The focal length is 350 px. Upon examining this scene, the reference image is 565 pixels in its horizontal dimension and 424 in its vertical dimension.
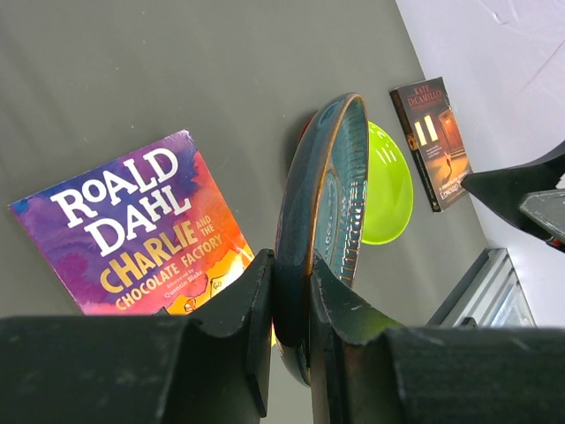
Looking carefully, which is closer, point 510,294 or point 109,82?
point 109,82

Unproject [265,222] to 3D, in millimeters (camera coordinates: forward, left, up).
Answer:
(340, 21, -9)

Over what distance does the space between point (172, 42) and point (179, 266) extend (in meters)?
0.202

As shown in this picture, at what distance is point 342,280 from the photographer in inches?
8.70

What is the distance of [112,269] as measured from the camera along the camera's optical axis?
0.237m

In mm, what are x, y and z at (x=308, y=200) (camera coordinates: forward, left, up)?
(109, -7, 4)

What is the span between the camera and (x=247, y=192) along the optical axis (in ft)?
1.093

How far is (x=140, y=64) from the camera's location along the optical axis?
0.289 meters

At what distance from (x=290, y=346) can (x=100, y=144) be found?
225 mm

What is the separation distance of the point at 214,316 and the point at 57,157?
228 millimetres

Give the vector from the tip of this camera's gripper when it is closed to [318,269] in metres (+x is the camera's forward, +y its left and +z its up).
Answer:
(-0.035, -0.009, 0.000)

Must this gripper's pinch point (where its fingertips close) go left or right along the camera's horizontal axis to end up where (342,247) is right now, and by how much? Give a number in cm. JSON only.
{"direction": "right", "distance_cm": 3.5}

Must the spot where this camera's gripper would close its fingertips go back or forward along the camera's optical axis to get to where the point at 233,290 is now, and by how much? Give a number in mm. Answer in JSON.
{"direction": "back", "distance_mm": 51}

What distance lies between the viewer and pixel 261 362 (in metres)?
0.087

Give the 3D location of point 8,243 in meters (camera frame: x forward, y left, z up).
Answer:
(0.216, 0.177, -0.020)

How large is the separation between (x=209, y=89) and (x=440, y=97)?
41.5 cm

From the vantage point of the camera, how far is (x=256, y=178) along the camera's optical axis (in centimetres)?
34.2

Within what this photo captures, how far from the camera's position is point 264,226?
338 mm

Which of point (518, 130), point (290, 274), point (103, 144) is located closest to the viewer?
point (290, 274)

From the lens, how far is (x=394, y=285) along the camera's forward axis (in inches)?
17.49

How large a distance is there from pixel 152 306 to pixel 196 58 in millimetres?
225

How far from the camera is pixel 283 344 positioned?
0.380ft

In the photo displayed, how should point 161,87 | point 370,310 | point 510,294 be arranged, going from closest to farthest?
point 370,310 < point 161,87 < point 510,294

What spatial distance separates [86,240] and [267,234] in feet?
0.522

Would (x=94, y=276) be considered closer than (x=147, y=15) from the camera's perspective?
Yes

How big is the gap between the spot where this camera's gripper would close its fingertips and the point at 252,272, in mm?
38
